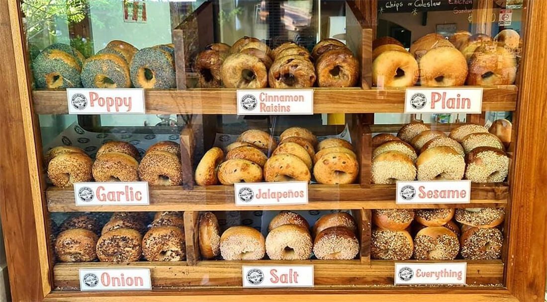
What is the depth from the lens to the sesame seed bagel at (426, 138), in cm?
142.8
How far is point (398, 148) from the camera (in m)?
1.35
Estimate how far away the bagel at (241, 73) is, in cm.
126.7
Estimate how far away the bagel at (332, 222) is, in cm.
141.0
